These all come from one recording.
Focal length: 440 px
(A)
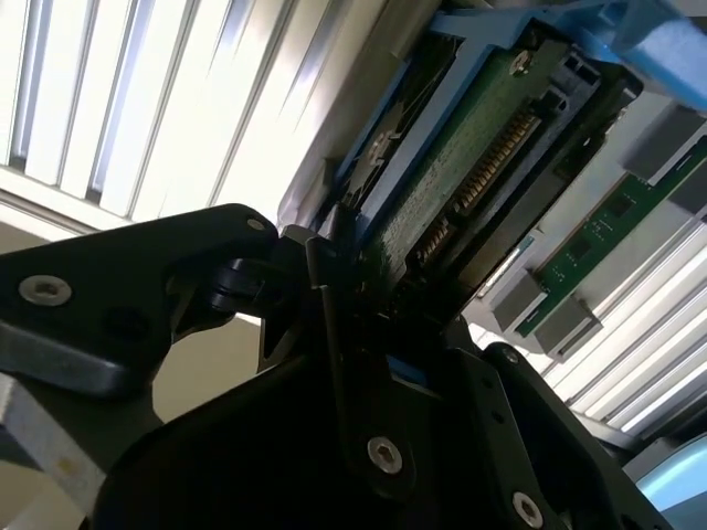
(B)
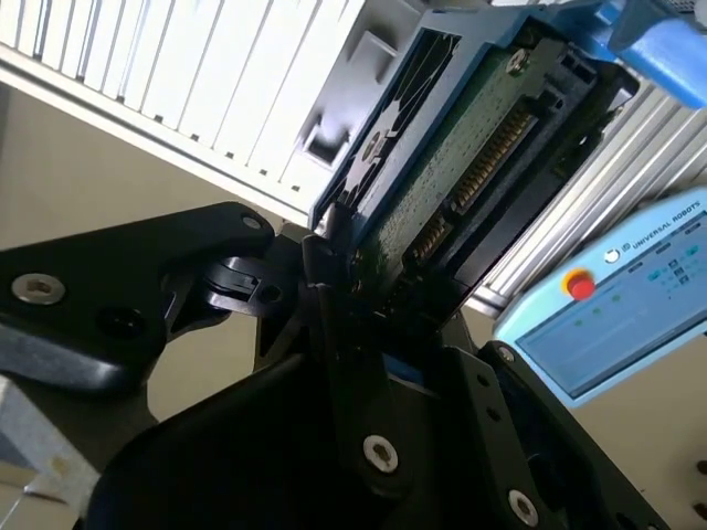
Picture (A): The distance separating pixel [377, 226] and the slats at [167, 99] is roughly 15.9 cm.
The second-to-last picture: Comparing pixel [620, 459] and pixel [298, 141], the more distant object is pixel [620, 459].
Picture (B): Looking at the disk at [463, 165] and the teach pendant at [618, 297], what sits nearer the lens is the disk.
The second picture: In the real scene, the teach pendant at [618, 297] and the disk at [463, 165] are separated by 53.8 cm, point to point.
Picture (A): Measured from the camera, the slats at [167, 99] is 22.7 cm away.
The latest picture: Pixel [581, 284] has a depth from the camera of 50.0 cm.
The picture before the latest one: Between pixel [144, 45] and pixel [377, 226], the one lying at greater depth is pixel [144, 45].
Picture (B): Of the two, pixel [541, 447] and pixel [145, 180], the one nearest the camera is pixel [541, 447].
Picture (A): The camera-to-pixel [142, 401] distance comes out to 6.8 cm.
